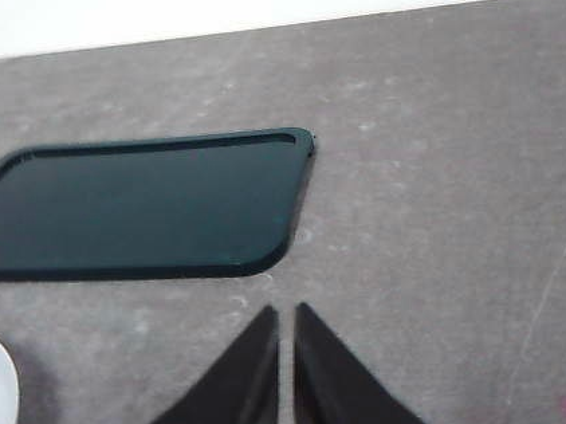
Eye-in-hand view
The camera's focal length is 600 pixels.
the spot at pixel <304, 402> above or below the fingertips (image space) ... below
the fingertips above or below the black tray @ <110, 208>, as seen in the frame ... below
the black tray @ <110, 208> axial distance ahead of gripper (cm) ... 28.1
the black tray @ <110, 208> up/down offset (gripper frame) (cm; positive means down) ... 9.9
